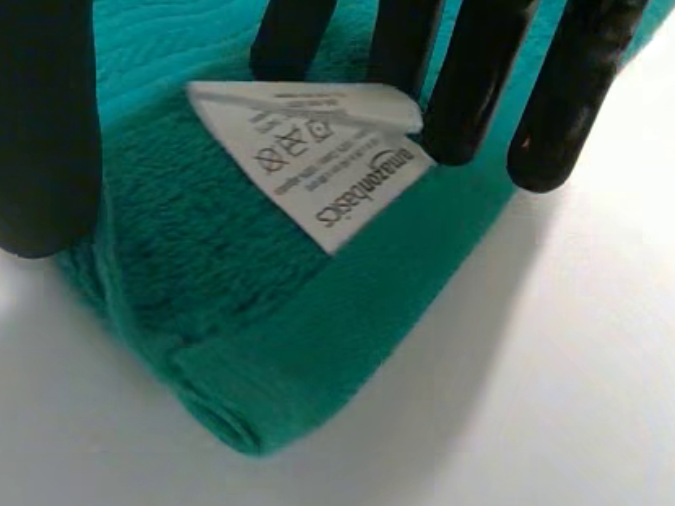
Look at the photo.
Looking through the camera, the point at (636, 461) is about 15.8 cm away.
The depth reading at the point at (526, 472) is 14.6 cm.
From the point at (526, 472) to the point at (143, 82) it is 13.1 cm.
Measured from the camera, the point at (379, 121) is 16.7 cm away.
